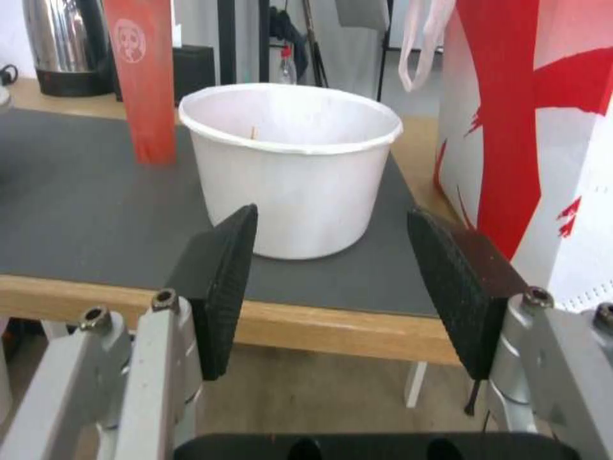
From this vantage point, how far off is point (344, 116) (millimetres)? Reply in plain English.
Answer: Relative to the camera, point (344, 116) sits at a depth of 425 mm.
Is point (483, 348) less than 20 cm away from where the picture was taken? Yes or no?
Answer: Yes
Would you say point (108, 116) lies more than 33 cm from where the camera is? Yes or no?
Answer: Yes
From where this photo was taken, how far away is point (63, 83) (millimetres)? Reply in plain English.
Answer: The depth of point (63, 83) is 718 mm.
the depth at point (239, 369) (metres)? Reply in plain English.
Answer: The distance between the lens and point (239, 369) is 1.312 m.
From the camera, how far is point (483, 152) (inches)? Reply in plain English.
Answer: The z-distance from the camera to point (483, 152) is 11.3 in.
